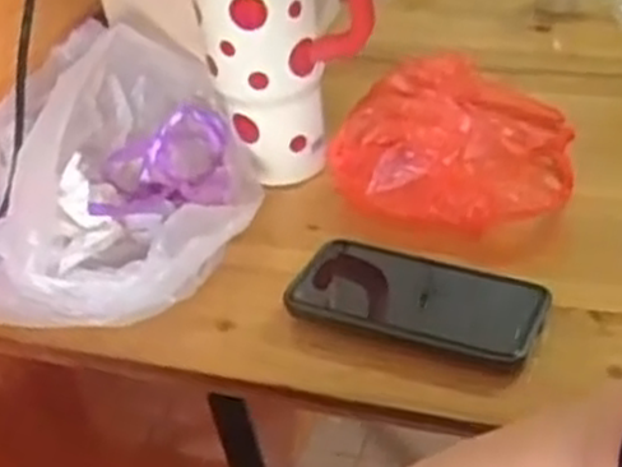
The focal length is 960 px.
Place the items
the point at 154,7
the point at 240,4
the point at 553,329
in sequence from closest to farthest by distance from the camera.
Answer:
the point at 553,329 → the point at 240,4 → the point at 154,7

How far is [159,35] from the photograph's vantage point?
2.675 feet

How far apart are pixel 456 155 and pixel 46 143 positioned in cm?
28.6

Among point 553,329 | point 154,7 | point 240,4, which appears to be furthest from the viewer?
point 154,7

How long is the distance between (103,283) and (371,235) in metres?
0.18

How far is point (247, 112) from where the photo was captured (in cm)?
71.8

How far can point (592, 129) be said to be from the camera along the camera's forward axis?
763mm

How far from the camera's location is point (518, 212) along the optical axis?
25.42 inches

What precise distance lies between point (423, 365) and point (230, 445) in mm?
490

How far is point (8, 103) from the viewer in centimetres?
71.3

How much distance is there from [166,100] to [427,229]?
0.25m

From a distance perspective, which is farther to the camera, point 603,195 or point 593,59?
point 593,59

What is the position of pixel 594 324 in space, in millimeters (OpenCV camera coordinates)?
(181, 58, 597)

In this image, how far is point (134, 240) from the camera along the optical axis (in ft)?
2.25

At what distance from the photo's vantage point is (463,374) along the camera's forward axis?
0.57 meters

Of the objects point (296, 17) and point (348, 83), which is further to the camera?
point (348, 83)

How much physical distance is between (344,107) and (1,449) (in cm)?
44.4

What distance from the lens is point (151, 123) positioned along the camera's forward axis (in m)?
0.78

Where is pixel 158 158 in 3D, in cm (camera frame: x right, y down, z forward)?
(-11.6, -5.7, 75.3)

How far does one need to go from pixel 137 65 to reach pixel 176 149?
0.233 feet

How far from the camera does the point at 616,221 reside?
26.16 inches

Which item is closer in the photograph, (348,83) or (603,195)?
(603,195)

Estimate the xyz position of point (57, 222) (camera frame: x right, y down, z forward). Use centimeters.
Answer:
(-17.2, -0.7, 67.7)
